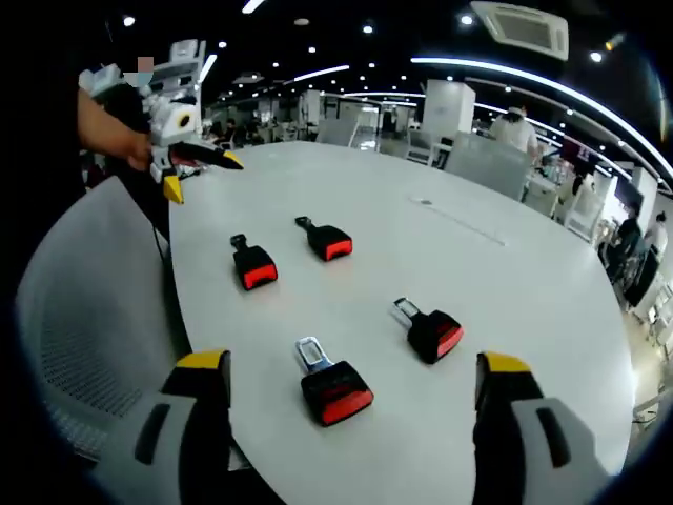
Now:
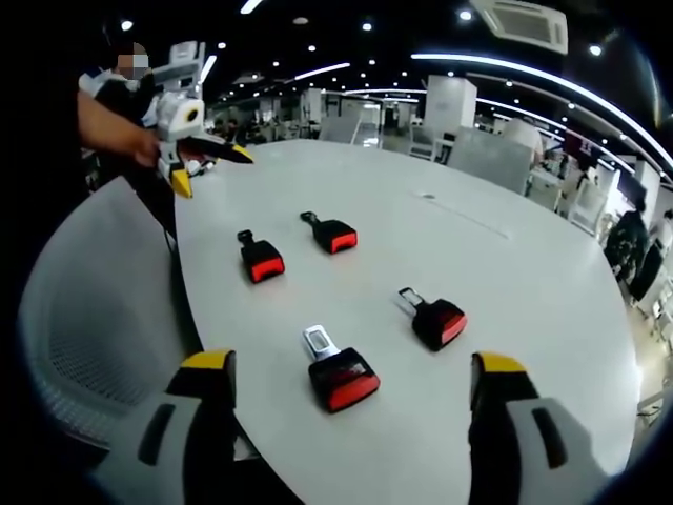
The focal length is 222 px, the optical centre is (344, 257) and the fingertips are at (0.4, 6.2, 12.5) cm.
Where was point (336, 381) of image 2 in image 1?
[329, 395]
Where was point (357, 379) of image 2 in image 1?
[350, 393]
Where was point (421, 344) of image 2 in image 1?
[416, 357]
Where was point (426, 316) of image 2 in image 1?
[422, 328]
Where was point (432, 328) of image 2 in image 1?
[428, 341]
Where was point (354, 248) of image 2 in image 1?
[349, 256]
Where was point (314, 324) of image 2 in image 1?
[308, 335]
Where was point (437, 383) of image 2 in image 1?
[433, 397]
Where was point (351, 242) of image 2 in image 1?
[346, 249]
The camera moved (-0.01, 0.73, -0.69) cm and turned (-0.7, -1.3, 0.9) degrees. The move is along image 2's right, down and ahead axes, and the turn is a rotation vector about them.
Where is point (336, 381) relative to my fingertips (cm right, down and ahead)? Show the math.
Same point in image 1: (329, 395)
Lens distortion: too large to triangulate
Depth by eye ≈ 15.9 cm
Right of the camera ≈ -0.6 cm
Down from the camera ≈ 10.0 cm
From the fingertips = (right, down, depth) - fingertips = (-0.6, 10.0, 15.9) - (0.4, 6.2, 12.5) = (-1.0, 3.8, 3.4) cm
Between the fingers? no
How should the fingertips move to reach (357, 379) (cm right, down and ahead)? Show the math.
Same point in image 1: (350, 393)
Lens distortion: too large to triangulate
Depth by eye ≈ 16.2 cm
Right of the camera ≈ 1.0 cm
Down from the camera ≈ 10.0 cm
From the fingertips = (right, down, depth) - fingertips = (1.0, 10.0, 16.2) - (0.4, 6.2, 12.5) = (0.6, 3.8, 3.7) cm
Between the fingers? no
